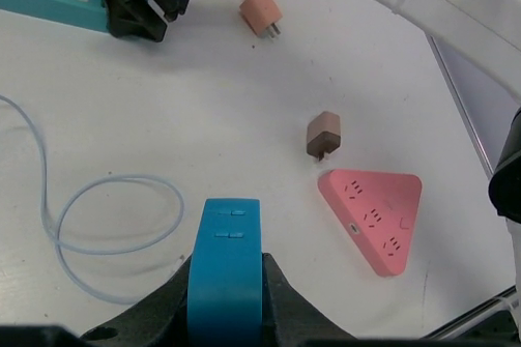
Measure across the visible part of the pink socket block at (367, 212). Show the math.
Actual size: about 10.7 cm
Edge pixels: (364, 256), (371, 170)
Size in the image = sqrt((371 - 364)^2 + (256 - 170)^2) = 86 px
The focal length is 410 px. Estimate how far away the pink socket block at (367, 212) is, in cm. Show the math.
Distance = focal length * actual size / size in the image = 410 * 10.7 / 86 = 51.0 cm
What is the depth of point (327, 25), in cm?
61.2
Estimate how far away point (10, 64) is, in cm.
38.6
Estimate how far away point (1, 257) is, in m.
0.339
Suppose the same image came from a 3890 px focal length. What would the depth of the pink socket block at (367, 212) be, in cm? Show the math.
Distance = focal length * actual size / size in the image = 3890 * 10.7 / 86 = 484.0 cm
